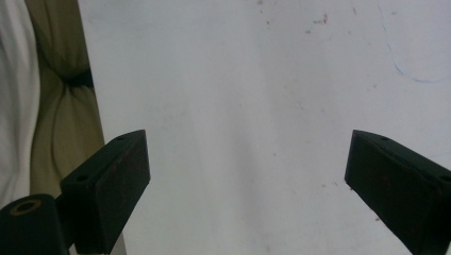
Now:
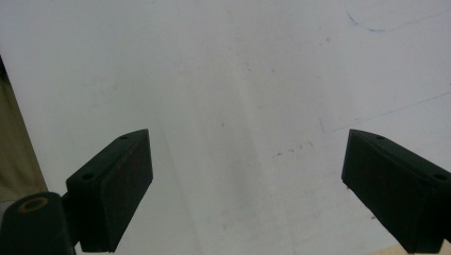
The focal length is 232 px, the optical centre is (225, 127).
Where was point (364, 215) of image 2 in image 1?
[400, 252]
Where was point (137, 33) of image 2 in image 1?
[207, 68]
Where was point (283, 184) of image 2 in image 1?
[324, 213]
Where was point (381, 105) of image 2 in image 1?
[421, 149]
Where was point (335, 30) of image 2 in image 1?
[381, 78]
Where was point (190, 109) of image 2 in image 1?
[246, 138]
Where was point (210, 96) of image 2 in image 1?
[264, 127]
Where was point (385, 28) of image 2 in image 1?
[428, 79]
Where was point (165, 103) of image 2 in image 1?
[224, 131]
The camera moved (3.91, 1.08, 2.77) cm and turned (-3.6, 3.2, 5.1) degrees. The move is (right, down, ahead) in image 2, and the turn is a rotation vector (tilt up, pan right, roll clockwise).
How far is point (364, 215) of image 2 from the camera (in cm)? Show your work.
Same point in image 1: (400, 252)
Lens distortion: small
Corrected for the turn = (400, 252) rotated by (3.6, -3.2, -5.1) degrees = (385, 215)
Disparity in x = 385 - 364 = 21 px
Pixels from centre = 385 - 225 = 160 px
Depth = (focal length * move right - pixels from centre * move ahead) / disparity = (232 * 3.91 - 160 * 2.77) / 21 = (907.12 - 443.2) / 21 = 463.92 / 21 = 22.1 cm
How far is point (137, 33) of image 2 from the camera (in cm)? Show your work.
Same point in image 1: (207, 68)
Lens distortion: small
Corrected for the turn = (207, 68) rotated by (3.6, -3.2, -5.1) degrees = (187, 54)
Disparity in x = 187 - 137 = 50 px
Pixels from centre = 187 - 225 = -38 px
Depth = (focal length * move right - pixels from centre * move ahead) / disparity = (232 * 3.91 - (-38) * 2.77) / 50 = (907.12 - (-105.26)) / 50 = 1012.38 / 50 = 20.2 cm
